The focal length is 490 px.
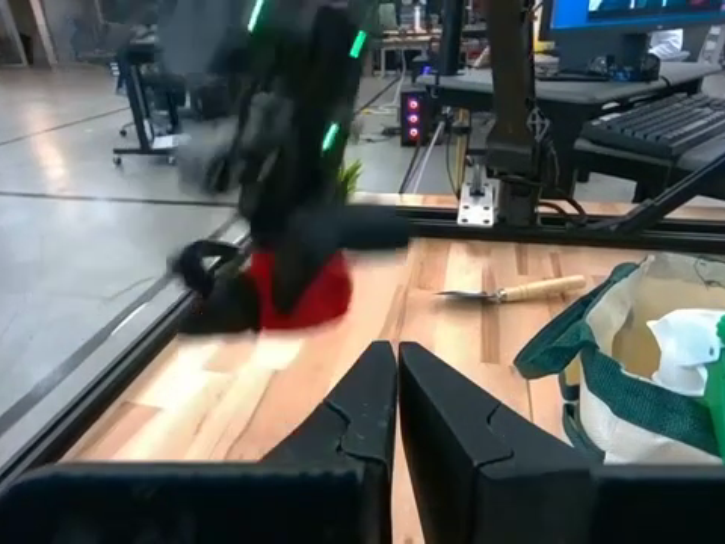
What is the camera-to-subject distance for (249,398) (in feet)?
1.420

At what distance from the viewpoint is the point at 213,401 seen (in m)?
0.430

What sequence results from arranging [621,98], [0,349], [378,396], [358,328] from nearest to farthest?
1. [378,396]
2. [358,328]
3. [621,98]
4. [0,349]

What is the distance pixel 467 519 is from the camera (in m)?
0.063

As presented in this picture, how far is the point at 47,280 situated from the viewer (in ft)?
8.027

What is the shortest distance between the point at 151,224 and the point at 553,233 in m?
2.841

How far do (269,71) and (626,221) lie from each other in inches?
22.88

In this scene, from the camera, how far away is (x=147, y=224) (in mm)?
3031

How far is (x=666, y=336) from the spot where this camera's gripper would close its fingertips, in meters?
0.205

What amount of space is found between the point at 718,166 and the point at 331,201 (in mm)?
550

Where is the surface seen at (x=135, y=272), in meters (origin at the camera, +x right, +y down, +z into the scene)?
(-1.177, 0.004, 2.497)

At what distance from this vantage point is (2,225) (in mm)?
3106

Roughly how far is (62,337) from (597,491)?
2.367m

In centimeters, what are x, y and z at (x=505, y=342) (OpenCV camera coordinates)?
(14.3, 7.1, 49.4)

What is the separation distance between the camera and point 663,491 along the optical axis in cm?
3.6

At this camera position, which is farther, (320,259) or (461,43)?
(461,43)

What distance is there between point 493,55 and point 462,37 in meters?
0.662

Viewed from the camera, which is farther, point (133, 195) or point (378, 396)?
point (133, 195)

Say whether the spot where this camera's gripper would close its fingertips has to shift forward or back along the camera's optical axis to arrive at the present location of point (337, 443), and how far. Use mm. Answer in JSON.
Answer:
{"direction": "back", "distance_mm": 48}

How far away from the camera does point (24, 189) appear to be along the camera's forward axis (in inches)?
144.24

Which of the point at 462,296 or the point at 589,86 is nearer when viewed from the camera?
the point at 462,296

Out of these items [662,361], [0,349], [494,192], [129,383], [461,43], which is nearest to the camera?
[662,361]

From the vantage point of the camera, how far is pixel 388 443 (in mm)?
68

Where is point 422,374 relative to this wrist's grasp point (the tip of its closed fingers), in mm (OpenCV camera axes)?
(3, -2, -22)

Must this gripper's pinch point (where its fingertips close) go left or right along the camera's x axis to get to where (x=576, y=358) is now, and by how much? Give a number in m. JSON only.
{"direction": "right", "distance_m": 0.111}

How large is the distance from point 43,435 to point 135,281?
2.210m

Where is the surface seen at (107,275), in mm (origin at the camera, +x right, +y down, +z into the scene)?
(-1309, 19, 2474)
